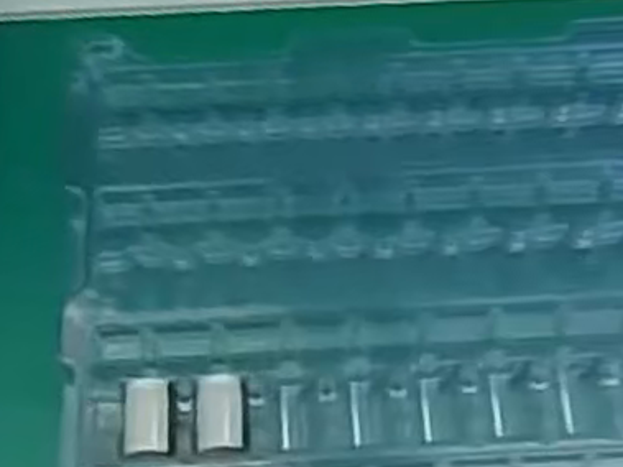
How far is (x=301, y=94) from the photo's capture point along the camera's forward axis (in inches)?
14.10

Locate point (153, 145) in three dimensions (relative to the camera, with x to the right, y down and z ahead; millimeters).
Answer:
(-49, -27, 343)

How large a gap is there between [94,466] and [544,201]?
0.154 m

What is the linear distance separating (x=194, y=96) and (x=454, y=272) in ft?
0.332

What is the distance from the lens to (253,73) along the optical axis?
1.167ft

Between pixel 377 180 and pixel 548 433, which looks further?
pixel 377 180

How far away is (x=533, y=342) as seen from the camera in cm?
31.6

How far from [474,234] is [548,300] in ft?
0.097

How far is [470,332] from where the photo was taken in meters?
0.318

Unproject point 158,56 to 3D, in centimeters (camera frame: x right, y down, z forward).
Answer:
(-4.9, -5.6, 35.2)

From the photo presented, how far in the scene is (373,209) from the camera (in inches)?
13.31

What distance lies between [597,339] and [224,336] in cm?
10.7

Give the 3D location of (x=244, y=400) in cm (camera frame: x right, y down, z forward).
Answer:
(-1.9, 4.6, 30.6)

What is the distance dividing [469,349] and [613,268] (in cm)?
5.3

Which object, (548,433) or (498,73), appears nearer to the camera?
(548,433)

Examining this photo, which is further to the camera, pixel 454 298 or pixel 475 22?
pixel 475 22

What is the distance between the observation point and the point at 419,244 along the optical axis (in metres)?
0.332

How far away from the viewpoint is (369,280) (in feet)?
1.074

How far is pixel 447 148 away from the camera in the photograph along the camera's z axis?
344mm

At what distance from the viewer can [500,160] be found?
34.2cm

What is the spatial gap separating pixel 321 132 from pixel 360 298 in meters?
0.057
